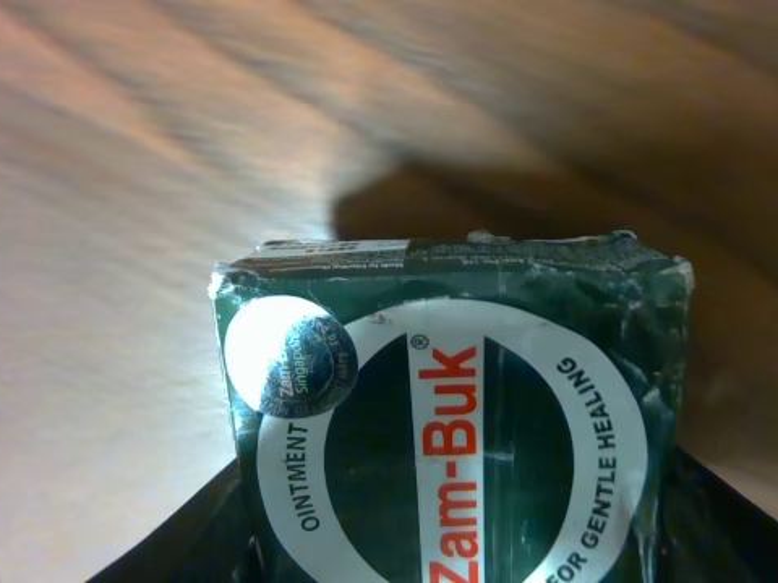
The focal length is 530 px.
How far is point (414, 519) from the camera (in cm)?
7.5
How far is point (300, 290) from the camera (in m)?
0.07
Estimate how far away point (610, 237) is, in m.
0.09
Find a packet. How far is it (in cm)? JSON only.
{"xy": [454, 371], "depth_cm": 6.9}
